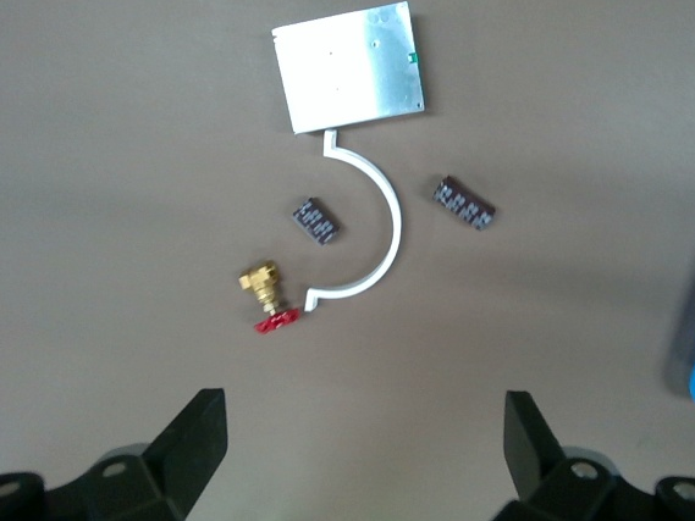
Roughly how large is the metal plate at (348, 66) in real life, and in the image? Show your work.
True size ≈ 13.0 cm
Edge pixels: (282, 81), (417, 55)
Apparent size = √((417 - 282)² + (81 - 55)²) = 137 px
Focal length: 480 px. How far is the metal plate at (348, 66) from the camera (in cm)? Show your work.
Distance = focal length · true size / apparent size = 480 · 13.0 / 137 = 45.5 cm
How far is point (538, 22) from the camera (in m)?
0.461
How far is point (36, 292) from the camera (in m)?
0.564
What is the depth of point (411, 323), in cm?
54.7
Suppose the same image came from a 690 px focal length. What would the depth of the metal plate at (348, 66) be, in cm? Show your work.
Distance = focal length · true size / apparent size = 690 · 13.0 / 137 = 65.5 cm
